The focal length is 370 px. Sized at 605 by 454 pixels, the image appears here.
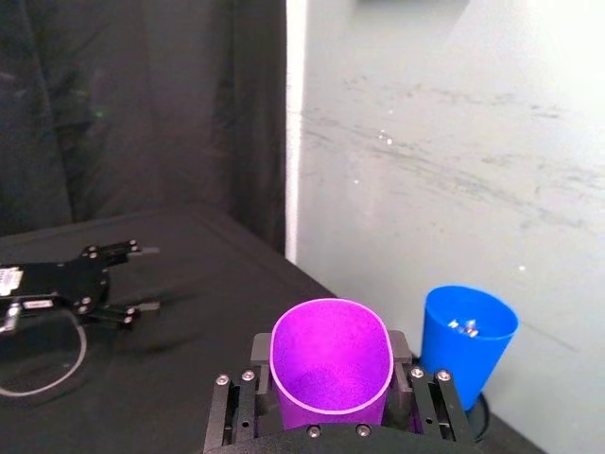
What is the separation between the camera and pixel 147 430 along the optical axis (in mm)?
356

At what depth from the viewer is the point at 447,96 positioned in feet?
2.12

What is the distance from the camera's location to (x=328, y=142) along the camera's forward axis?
94.1cm

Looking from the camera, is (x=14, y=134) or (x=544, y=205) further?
(x=14, y=134)

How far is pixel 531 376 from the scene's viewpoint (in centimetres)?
62.8

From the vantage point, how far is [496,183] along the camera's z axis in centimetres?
60.6

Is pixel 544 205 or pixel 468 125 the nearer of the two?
pixel 544 205

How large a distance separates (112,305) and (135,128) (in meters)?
0.51

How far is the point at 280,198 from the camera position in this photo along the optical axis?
1079mm

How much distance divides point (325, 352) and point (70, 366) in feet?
1.25

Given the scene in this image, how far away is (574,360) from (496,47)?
1.619 ft

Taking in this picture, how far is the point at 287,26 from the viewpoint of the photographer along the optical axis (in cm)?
90.0

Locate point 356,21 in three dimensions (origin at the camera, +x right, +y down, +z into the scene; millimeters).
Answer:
(115, -434, 778)

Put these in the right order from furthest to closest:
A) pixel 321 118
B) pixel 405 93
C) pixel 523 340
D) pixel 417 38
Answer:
pixel 321 118
pixel 405 93
pixel 417 38
pixel 523 340

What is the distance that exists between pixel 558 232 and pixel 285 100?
2.280 feet

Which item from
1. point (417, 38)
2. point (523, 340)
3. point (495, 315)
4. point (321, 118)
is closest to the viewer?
point (495, 315)

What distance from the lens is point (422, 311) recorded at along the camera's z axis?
80.3 centimetres

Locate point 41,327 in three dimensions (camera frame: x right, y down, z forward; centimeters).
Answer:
(-33.4, 12.8, 47.2)

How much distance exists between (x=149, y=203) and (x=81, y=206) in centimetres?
13.8

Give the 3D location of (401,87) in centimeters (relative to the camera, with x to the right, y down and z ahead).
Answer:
(19.4, -27.3, 72.3)

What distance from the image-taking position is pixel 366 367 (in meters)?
0.17

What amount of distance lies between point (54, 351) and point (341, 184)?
681 millimetres
